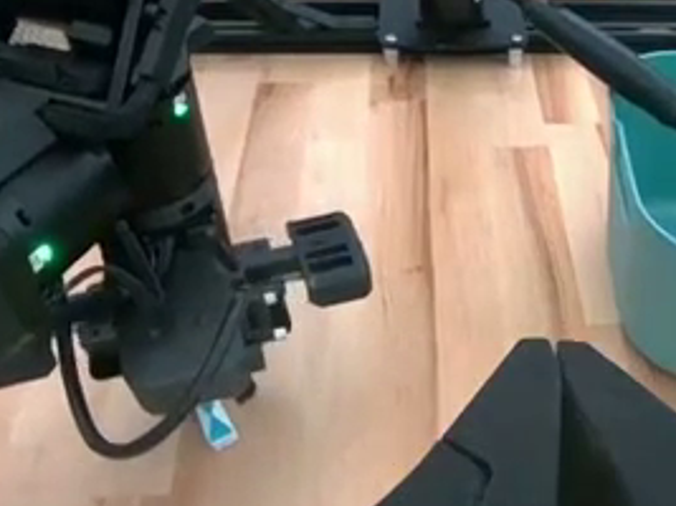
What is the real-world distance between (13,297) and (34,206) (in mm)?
31

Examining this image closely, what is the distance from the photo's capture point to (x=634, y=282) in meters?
0.434

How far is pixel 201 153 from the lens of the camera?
1.197 ft

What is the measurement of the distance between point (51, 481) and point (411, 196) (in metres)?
0.286

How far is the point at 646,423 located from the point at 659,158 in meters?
0.500

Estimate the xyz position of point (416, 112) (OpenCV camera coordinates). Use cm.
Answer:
(6.5, -11.3, 65.7)

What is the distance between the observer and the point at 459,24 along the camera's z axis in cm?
69.7

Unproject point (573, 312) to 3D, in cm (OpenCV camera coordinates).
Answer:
(14.8, 3.7, 49.9)

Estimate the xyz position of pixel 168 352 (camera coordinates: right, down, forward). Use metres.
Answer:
(-0.068, 0.041, 0.358)

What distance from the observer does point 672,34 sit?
0.695 metres

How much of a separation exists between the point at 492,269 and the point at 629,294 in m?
0.106

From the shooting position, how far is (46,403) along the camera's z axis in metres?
0.488

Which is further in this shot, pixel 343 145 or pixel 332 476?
pixel 343 145

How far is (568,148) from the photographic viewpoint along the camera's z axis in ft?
2.004

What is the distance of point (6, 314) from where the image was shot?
293 millimetres

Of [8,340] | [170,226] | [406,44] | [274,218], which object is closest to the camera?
[8,340]

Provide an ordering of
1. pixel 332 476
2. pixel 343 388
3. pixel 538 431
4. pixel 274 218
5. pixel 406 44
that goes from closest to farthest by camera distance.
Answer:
pixel 538 431 < pixel 332 476 < pixel 343 388 < pixel 274 218 < pixel 406 44

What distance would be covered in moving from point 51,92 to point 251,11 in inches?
16.55

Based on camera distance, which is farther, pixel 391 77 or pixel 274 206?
pixel 391 77

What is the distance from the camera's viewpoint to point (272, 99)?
2.230 ft

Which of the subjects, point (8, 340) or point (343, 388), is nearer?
point (8, 340)

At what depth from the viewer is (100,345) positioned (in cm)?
39.9

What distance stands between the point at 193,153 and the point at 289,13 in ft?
1.263
